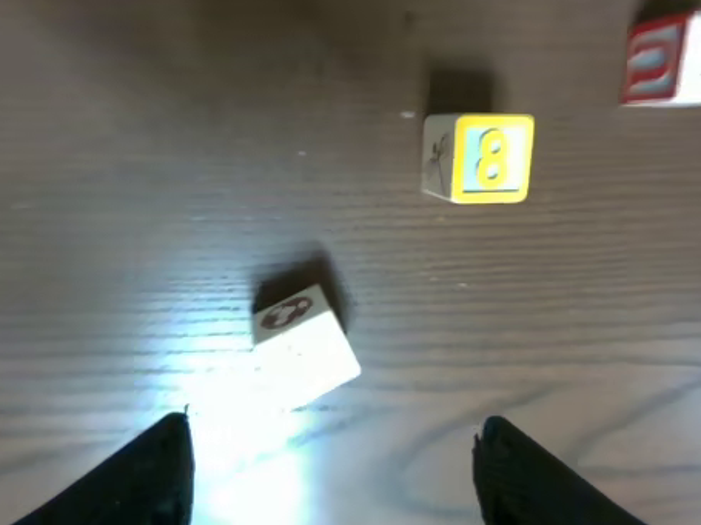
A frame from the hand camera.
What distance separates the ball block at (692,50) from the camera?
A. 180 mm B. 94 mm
A
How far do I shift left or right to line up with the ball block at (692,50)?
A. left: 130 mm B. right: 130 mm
B
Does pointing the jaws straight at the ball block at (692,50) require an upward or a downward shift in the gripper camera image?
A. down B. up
B
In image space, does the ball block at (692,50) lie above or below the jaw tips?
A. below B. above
B
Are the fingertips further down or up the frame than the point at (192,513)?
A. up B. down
A
